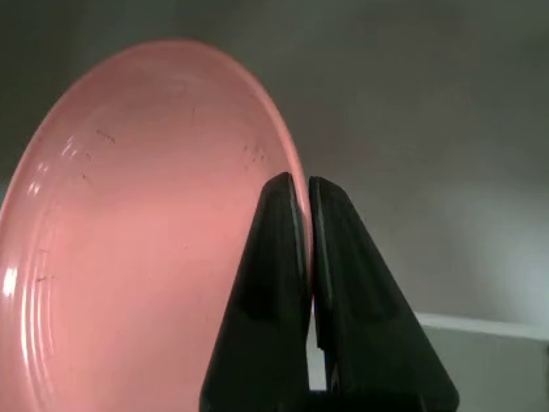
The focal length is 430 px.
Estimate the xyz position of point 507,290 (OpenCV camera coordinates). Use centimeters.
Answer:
(13.3, 4.8, 24.4)

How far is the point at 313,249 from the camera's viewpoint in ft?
0.33

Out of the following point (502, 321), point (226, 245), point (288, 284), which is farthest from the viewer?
point (502, 321)

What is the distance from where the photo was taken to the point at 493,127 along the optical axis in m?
0.30

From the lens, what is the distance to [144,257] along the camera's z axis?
17.2 centimetres

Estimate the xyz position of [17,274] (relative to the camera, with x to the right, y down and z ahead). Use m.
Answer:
(-0.115, 0.031, 0.191)

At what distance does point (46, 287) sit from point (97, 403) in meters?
0.06

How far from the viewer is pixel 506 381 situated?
17.36 inches

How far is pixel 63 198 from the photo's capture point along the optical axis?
0.19m

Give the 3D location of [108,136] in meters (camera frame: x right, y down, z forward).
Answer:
(-0.070, -0.029, 0.180)

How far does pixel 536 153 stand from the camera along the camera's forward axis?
0.29 m

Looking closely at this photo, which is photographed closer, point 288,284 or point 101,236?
point 288,284

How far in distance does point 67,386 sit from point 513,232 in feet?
0.83

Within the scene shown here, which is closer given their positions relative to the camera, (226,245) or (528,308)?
(226,245)

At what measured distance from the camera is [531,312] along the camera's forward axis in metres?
0.23

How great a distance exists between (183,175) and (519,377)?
17.25 inches

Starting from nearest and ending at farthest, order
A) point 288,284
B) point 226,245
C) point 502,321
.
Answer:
point 288,284, point 226,245, point 502,321

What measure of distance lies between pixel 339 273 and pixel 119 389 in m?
0.11

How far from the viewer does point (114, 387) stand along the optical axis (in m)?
0.16

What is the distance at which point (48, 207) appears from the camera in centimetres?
19.3

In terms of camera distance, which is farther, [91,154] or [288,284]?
[91,154]

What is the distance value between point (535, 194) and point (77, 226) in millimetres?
267

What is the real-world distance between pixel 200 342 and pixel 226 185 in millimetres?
55
